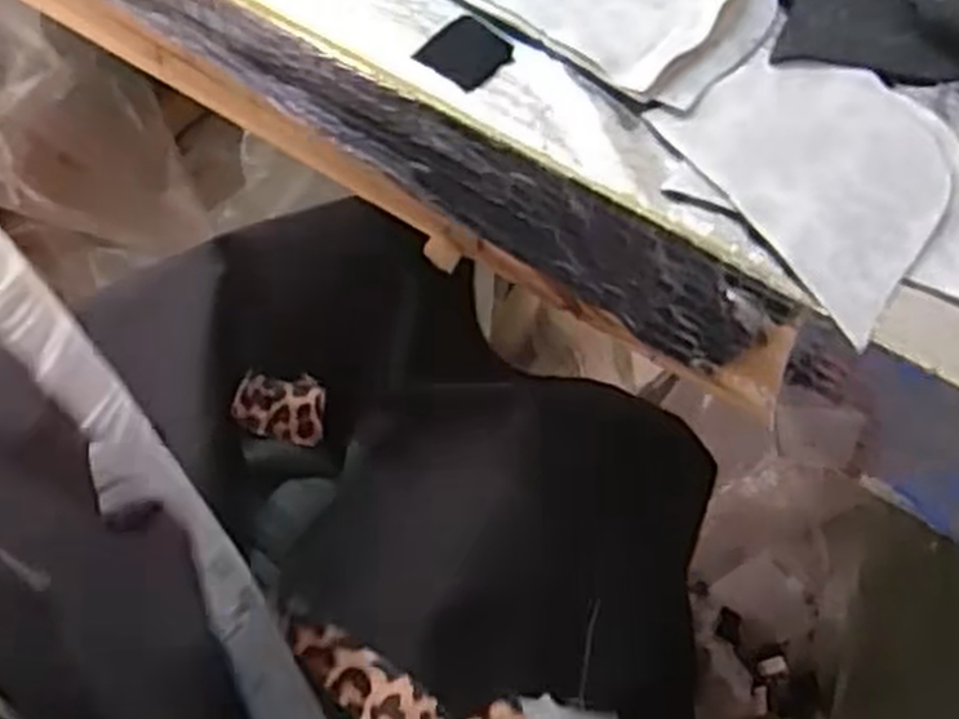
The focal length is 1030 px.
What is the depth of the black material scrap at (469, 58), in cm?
40.5
